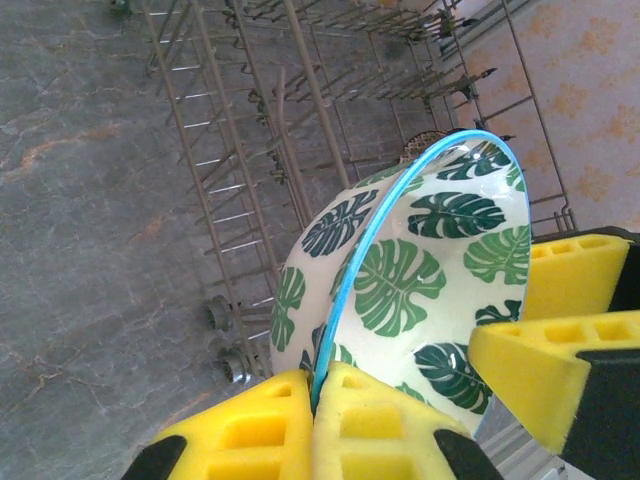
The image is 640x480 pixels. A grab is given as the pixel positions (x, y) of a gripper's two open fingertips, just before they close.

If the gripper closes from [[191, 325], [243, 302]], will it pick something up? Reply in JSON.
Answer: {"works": true}

